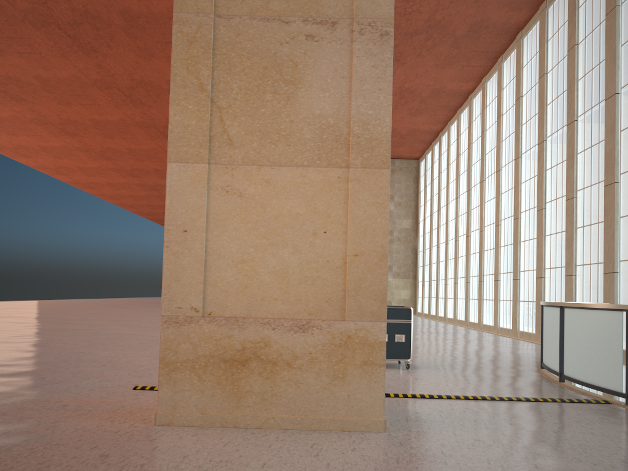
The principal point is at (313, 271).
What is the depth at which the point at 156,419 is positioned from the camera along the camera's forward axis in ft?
23.5

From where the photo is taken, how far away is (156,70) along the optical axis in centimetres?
3876

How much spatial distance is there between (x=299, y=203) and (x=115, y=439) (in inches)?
147

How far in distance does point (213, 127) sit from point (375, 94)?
225 centimetres

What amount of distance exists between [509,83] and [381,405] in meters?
31.5

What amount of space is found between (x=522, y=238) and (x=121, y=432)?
2801cm

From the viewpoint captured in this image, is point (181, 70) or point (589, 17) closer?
point (181, 70)

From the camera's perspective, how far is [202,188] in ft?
24.0

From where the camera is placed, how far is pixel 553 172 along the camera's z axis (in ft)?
88.3

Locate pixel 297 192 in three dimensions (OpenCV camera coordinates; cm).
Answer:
(-22, -106, 736)

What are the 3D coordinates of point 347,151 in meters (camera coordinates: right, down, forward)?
(0.45, -1.62, 7.38)

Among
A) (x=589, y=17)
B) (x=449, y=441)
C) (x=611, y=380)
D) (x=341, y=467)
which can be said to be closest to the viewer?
(x=341, y=467)

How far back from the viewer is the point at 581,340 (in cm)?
1093

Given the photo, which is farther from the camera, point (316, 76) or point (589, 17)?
point (589, 17)

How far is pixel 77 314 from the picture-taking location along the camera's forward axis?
34257 mm

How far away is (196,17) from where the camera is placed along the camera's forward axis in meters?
7.43

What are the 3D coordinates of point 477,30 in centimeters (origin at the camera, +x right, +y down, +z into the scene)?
(949, -1398, 3151)

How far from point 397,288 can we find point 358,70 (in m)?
54.7

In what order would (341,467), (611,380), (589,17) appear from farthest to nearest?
(589,17)
(611,380)
(341,467)

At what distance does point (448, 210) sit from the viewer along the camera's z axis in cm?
4754

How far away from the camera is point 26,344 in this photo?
643 inches

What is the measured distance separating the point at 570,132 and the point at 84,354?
73.6ft

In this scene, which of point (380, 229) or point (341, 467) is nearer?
point (341, 467)
